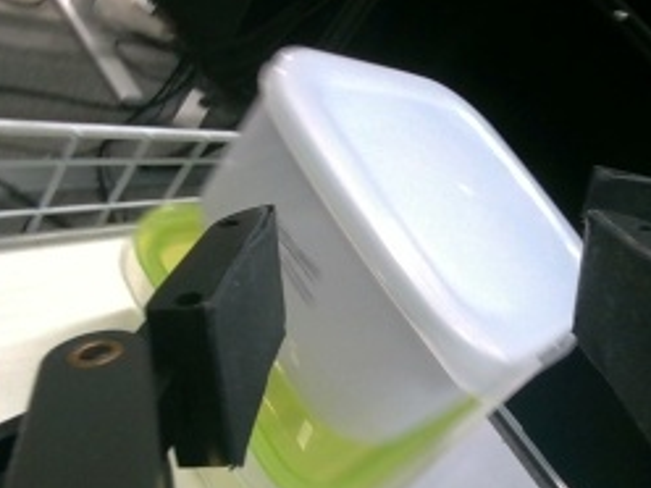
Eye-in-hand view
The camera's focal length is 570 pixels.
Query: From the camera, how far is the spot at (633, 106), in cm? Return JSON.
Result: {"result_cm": 103.1}
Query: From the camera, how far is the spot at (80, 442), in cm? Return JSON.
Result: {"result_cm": 6.0}
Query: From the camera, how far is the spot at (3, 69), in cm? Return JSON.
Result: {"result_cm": 144.4}
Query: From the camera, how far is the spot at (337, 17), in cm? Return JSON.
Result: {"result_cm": 143.3}
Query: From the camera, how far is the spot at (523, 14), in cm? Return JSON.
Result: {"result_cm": 116.2}
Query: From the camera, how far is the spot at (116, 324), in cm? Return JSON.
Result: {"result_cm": 21.8}
